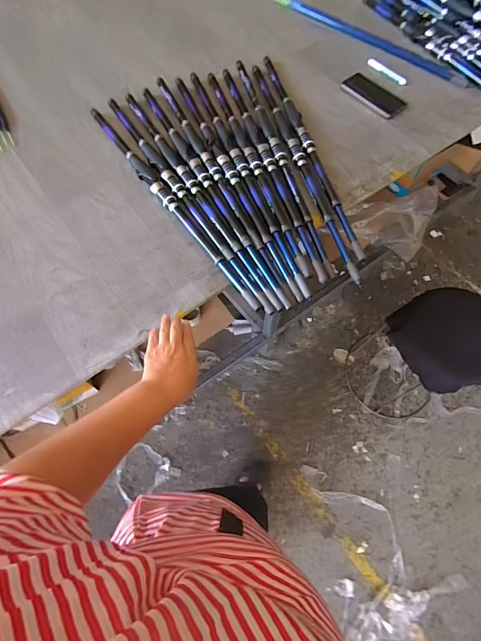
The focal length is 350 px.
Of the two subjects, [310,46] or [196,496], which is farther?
[310,46]

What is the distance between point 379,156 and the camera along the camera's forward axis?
786mm

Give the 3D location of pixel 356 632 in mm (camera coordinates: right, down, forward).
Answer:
(344, 923, 1033)

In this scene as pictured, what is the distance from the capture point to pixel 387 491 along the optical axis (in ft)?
3.938

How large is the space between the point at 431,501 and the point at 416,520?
0.281 ft

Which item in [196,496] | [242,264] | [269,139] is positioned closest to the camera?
[196,496]

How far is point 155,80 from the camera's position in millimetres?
855

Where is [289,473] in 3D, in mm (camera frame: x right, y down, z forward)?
(170, 534, 1217)

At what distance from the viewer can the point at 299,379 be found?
1.343 metres

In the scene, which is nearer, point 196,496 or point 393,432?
point 196,496

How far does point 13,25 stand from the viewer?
0.965 m

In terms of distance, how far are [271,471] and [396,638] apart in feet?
1.884

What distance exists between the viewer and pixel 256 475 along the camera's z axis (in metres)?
1.213

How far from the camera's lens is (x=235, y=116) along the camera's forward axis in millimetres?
808

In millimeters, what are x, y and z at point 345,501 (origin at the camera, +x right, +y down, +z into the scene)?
(356, 614, 1187)

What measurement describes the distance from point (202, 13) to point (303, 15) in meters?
0.301

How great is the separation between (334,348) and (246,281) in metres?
0.894

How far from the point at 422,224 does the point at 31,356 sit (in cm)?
144.5

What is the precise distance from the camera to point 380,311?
58.74 inches

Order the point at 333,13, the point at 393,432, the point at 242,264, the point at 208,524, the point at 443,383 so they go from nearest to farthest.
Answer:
the point at 208,524 < the point at 242,264 < the point at 443,383 < the point at 333,13 < the point at 393,432

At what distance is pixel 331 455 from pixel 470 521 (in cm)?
49.6

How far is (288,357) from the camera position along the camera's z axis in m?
1.381
